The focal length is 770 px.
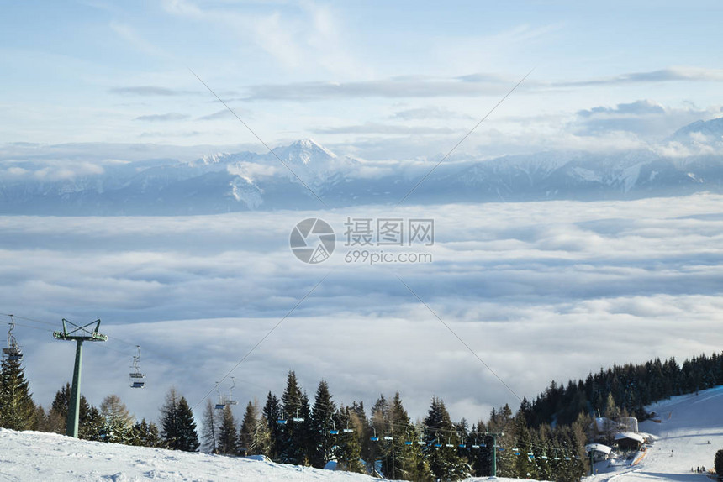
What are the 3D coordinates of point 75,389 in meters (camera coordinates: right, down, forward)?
(-15.80, 8.19, 42.25)

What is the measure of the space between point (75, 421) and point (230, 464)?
1260cm

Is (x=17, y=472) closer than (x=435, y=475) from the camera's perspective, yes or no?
Yes

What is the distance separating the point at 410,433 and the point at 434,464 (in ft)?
18.8

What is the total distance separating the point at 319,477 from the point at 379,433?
127 feet

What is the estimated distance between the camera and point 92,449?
31.7 meters

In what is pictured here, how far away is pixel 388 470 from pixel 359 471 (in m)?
2.60

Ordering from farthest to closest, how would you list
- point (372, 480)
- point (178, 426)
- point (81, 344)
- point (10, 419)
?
point (178, 426)
point (10, 419)
point (81, 344)
point (372, 480)

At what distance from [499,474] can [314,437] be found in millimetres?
21457

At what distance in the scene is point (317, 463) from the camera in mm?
69938

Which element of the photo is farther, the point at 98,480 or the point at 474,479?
the point at 474,479

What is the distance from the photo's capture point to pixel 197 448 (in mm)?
77250

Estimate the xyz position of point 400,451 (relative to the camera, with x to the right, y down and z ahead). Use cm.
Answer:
(333, 1792, 6512)

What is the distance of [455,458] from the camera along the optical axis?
7131 cm

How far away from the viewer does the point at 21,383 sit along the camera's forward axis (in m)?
70.9

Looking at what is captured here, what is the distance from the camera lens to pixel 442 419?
245 ft

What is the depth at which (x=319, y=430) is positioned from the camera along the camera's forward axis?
7075 cm

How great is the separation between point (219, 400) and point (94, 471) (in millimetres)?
49310

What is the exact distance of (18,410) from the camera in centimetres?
6562

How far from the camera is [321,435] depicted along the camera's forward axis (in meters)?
70.4

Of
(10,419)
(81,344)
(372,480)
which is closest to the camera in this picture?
(372,480)

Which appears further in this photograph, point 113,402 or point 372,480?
point 113,402

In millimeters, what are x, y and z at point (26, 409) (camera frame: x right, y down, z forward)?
(-29629, 14908, 67688)
